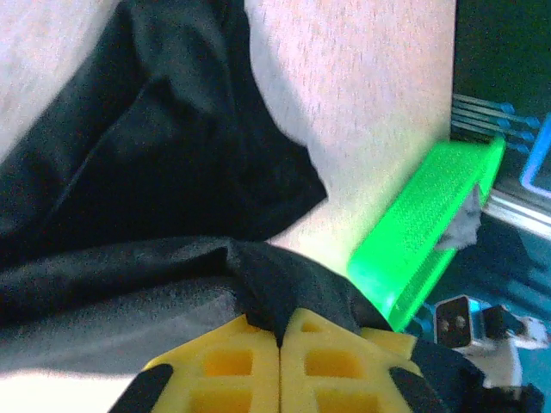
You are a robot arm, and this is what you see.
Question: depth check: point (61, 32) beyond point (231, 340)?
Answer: yes

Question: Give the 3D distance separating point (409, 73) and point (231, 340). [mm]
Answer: About 424 millimetres apart.

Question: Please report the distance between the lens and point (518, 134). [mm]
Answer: The depth is 545 millimetres.

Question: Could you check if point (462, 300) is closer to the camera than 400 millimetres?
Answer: yes

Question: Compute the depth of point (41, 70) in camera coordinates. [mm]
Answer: That's 149 millimetres.

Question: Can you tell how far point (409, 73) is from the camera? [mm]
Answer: I'd estimate 408 millimetres.

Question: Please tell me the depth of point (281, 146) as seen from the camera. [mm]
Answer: Maybe 290 millimetres.

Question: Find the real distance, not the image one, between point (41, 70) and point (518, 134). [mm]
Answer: Around 644 millimetres, point to point.

